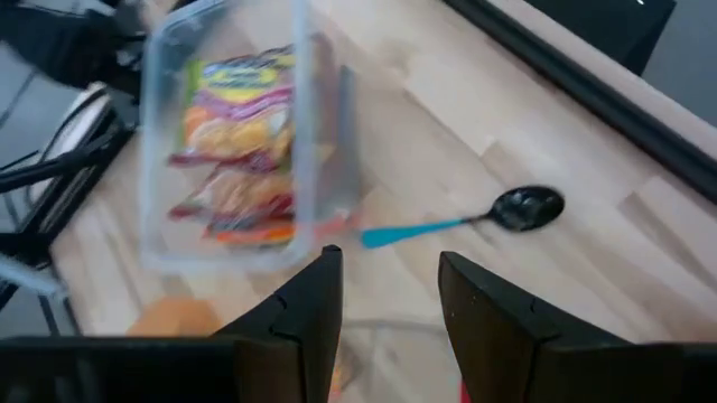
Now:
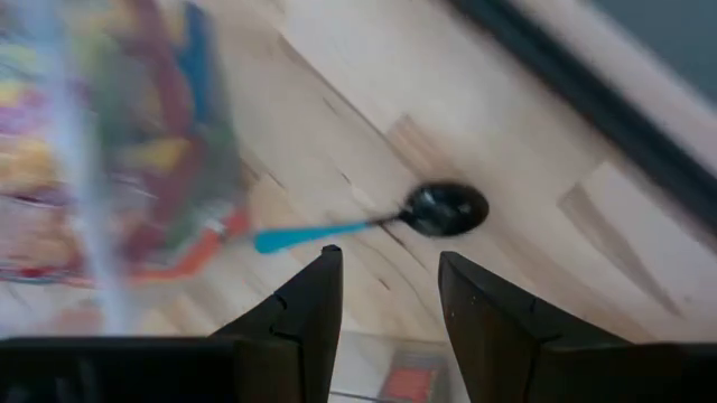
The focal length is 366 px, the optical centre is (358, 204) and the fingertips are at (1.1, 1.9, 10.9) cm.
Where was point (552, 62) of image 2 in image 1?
[607, 103]
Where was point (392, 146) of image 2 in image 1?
[485, 164]
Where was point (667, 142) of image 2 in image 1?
[707, 159]
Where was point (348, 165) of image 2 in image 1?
[449, 178]
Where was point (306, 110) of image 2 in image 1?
[419, 139]
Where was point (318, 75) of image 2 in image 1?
[431, 115]
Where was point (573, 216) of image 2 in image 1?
[631, 217]
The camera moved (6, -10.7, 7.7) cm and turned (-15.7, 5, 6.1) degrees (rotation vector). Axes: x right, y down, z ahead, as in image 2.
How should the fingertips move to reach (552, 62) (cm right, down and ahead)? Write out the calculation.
Match in image 1: (607, 103)
Lens distortion: small
With the camera's turn undone = (607, 103) rotated by (15.7, -5, -6.1) degrees = (573, -35)
Shift in y = -35 − 62 = -97 px
Pixels from centre = -35 − 204 = -239 px
Depth = (focal length × move down − pixels from centre × move ahead) ÷ shift = (366 × (-10.7) − (-239) × 7.7) ÷ (-97) = (-3916.2 − (-1840.3)) ÷ (-97) = -2075.9 ÷ (-97) = 21.4 cm
Right of the camera ≈ 11.5 cm
Down from the camera ≈ -8.4 cm
Offset = (right, down, depth) − fingertips = (11.5, -8.4, 21.4) − (1.1, 1.9, 10.9) = (10.4, -10.3, 10.5) cm
If I closed now, would that point be between the fingertips? no
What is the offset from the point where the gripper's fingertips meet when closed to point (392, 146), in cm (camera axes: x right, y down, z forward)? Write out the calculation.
Match in image 1: (485, 164)
Lens distortion: small
With the camera's turn undone = (485, 164) rotated by (15.7, -5, -6.1) degrees = (447, 47)
Shift in y = 47 − 146 = -99 px
Pixels from centre = 47 − 204 = -157 px
Depth = (focal length × move down − pixels from centre × move ahead) ÷ shift = (366 × (-10.7) − (-157) × 7.7) ÷ (-99) = (-3916.2 − (-1208.9)) ÷ (-99) = -2707.3 ÷ (-99) = 27.3 cm
Right of the camera = (x − centre x) × depth ÷ focal length = (392 − 358) × 27.3 ÷ 366 = 2.5 cm
Down from the camera = (y − centre y) × depth ÷ focal length = (146 − 204) × 27.3 ÷ 366 = -4.3 cm
Offset = (right, down, depth) − fingertips = (2.5, -4.3, 27.3) − (1.1, 1.9, 10.9) = (1.4, -6.2, 16.4) cm
If I closed now, would that point be between the fingertips? no
